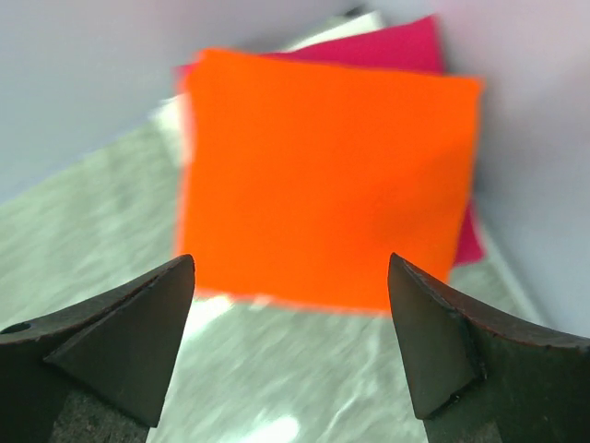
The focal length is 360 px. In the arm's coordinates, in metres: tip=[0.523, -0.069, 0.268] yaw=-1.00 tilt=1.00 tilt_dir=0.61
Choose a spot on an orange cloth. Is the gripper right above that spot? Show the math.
Orange cloth: at (326, 170)
Going straight down, the gripper lands at: (309, 265)
Offset right in the picture ≈ 0.014 m
Offset up in the picture ≈ 0.078 m
Picture right, in the arm's axes = (cos(yaw), sin(yaw)) = (cos(-1.00), sin(-1.00)) = (0.540, -0.841)
Picture up, in the arm's axes = (-sin(yaw), cos(yaw)) = (0.841, 0.540)
Move = offset right × picture right + offset up × picture up = 0.014 × (0.540, -0.841) + 0.078 × (0.841, 0.540) = (0.073, 0.030) m
Target = tip + move = (0.523, -0.069) + (0.073, 0.030) = (0.596, -0.039) m
Distance to move = √(0.073² + 0.030²) = 0.079 m
Lined up (within 0.02 m)? 0.079 ≥ 0.02, so no
